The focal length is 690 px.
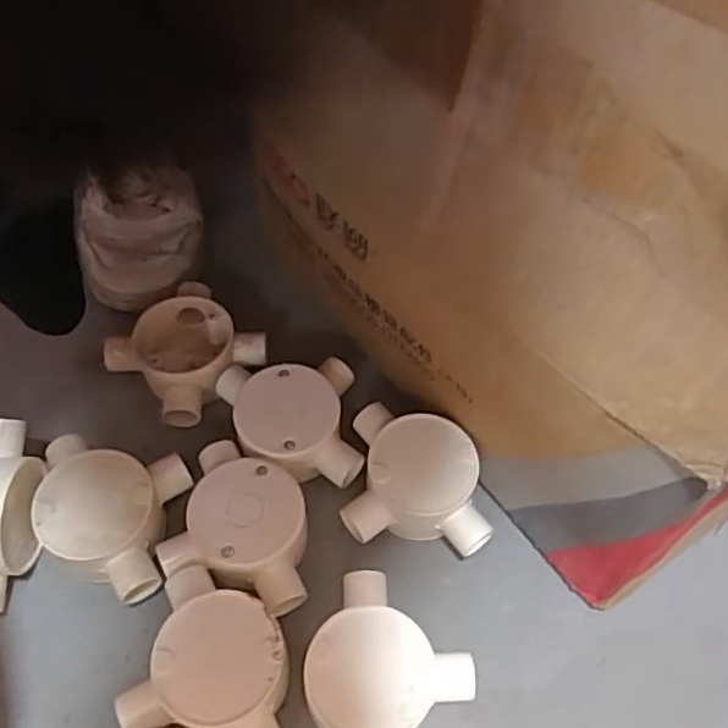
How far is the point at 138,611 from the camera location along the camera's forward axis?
15.37 inches

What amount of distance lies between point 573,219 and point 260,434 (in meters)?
0.228

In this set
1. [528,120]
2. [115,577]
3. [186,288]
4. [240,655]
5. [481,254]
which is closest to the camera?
[528,120]

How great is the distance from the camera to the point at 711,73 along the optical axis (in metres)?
0.201

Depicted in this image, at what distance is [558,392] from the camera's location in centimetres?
29.2

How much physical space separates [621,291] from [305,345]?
28.1 centimetres

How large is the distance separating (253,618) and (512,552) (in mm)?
160

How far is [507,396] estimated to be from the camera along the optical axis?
33.2cm

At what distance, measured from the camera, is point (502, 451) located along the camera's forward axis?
0.377 m

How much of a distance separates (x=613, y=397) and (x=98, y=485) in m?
0.279

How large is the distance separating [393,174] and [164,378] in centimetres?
20.9

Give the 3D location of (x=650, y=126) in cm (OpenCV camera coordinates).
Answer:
(9.2, -7.6, 22.1)

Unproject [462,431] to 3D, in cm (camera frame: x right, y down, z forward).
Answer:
(5.8, 4.0, 40.8)

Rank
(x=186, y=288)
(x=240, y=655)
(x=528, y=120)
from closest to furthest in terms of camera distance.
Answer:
(x=528, y=120), (x=240, y=655), (x=186, y=288)

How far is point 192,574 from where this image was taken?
0.376 metres

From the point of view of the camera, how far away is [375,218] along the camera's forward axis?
0.340 meters

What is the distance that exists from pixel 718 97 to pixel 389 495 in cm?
26.0

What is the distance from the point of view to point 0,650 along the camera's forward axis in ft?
1.238

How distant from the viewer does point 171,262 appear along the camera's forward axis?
19.19 inches

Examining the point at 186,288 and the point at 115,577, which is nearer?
the point at 115,577

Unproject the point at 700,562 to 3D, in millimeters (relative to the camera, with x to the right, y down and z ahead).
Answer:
(200, 118, 411)

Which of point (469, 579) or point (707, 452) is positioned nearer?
point (707, 452)

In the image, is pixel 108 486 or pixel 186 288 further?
pixel 186 288
